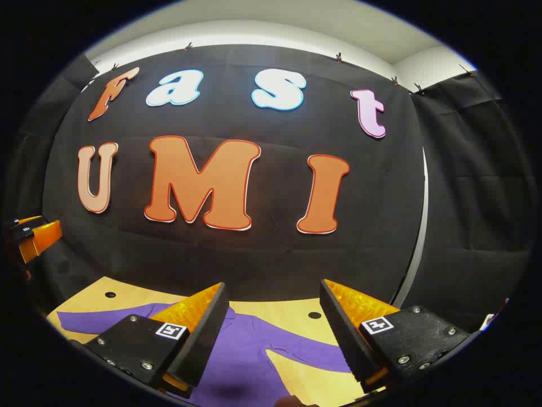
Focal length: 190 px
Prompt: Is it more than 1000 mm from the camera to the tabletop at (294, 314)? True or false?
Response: False

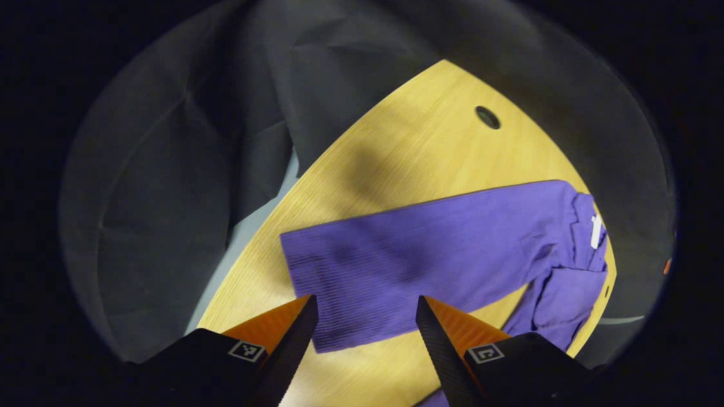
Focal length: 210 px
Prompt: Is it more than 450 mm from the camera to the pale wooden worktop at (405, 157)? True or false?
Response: False

